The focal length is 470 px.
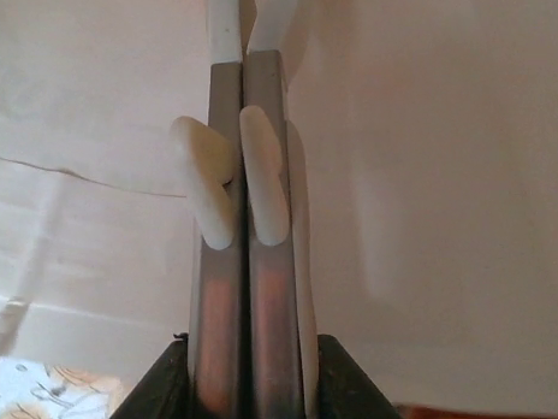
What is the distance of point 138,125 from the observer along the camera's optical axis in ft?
0.678

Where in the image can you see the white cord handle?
(221, 19)

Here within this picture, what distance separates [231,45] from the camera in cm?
10.6

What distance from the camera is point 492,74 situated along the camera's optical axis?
0.249m

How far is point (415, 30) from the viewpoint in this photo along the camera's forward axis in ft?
0.790

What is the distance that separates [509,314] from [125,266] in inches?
6.98

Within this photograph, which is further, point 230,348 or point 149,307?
point 149,307

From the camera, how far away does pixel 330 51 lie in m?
0.226

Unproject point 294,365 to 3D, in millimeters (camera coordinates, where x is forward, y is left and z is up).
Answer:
(79, -2, -26)

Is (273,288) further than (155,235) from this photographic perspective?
No

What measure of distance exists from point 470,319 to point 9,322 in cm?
20.3

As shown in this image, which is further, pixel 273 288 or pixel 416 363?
pixel 416 363

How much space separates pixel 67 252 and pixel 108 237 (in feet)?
0.059

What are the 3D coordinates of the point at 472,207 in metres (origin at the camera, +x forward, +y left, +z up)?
(0.236, -0.094, 0.001)

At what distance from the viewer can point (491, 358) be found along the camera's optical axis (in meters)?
0.218

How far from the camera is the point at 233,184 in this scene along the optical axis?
91 millimetres

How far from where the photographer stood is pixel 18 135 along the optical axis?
0.194 m
